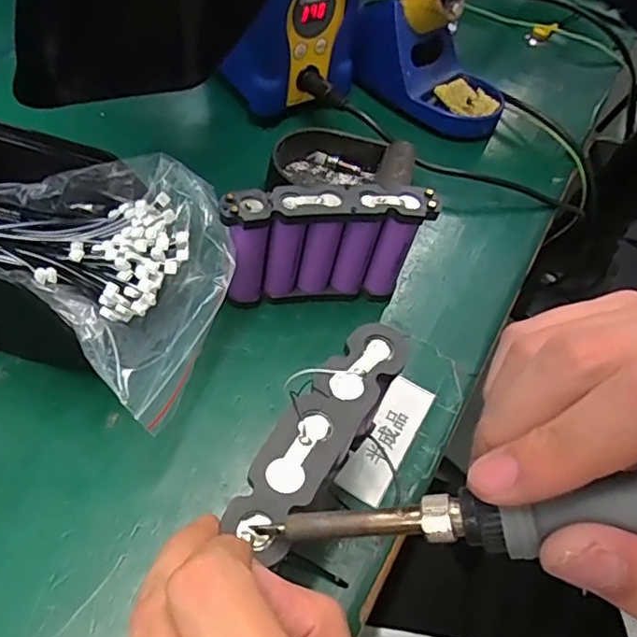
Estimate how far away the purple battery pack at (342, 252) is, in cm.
34.2
